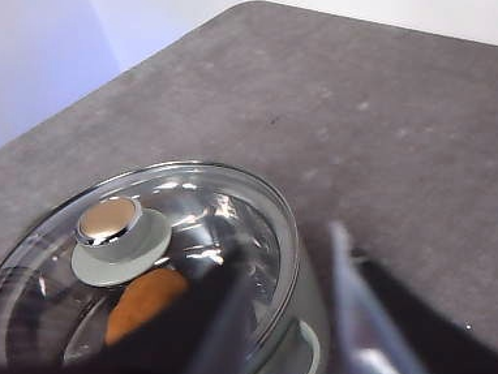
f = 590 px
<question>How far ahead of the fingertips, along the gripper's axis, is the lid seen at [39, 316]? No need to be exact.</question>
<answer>27 centimeters</answer>
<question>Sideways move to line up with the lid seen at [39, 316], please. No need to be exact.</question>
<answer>left: 20 centimeters</answer>
